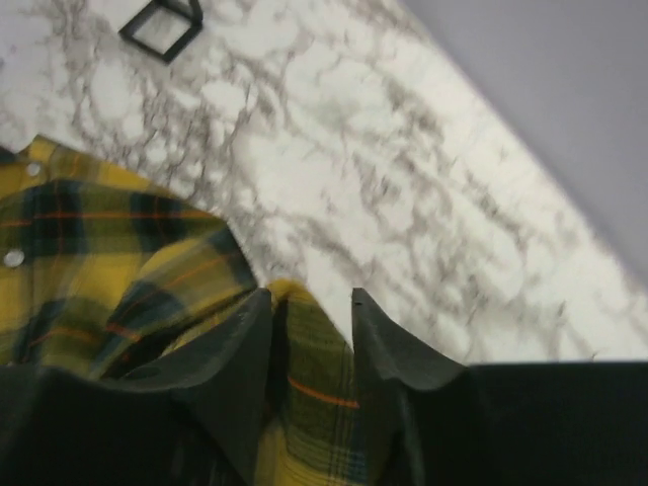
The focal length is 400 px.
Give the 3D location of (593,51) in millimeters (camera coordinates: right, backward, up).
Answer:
(226, -333, 165)

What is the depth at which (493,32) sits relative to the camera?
0.410 metres

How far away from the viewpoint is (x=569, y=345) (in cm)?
37.4

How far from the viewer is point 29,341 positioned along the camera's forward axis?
0.326m

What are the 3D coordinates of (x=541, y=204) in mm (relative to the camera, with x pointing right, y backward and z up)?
(228, -420, 44)

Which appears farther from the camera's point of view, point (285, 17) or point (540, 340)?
point (285, 17)

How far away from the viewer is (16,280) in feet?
1.133

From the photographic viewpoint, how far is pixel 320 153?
42.5 cm

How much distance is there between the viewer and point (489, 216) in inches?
16.23

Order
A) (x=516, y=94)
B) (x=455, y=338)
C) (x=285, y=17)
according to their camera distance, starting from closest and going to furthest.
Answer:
(x=455, y=338)
(x=516, y=94)
(x=285, y=17)

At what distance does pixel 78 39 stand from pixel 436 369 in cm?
55.7

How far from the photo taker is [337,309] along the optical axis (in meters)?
0.375

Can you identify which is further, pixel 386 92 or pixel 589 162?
pixel 386 92

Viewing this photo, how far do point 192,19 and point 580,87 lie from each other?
422 mm

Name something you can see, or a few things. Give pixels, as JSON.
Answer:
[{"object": "garment", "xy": [319, 375]}]

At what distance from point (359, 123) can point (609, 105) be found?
0.761 feet

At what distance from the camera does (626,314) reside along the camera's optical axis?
0.387 meters

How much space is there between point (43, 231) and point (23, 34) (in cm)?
26.1
